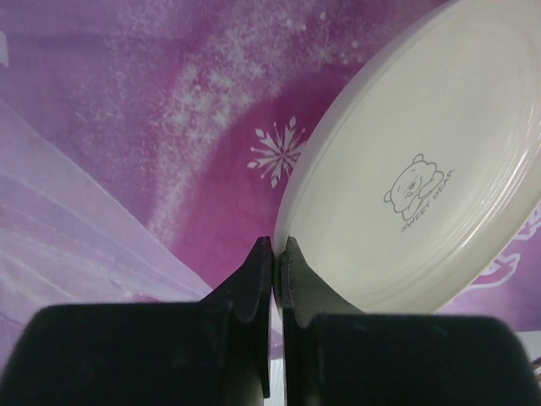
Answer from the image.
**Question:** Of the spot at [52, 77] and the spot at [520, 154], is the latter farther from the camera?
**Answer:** Yes

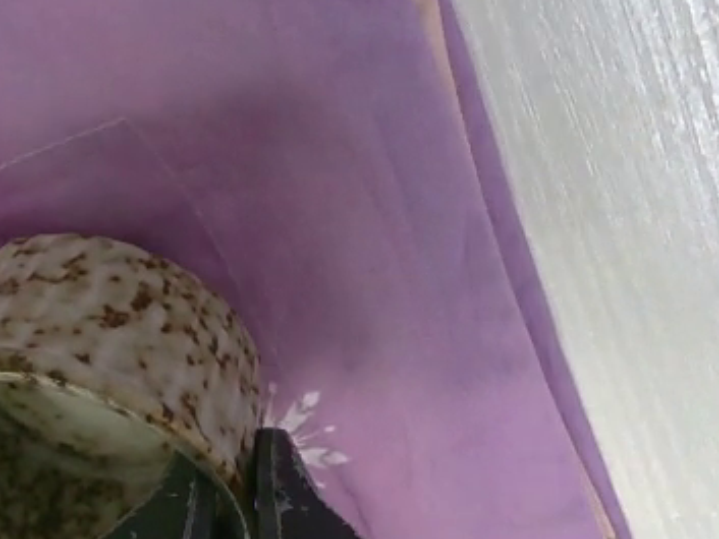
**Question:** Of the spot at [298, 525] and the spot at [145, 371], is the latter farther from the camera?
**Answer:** Yes

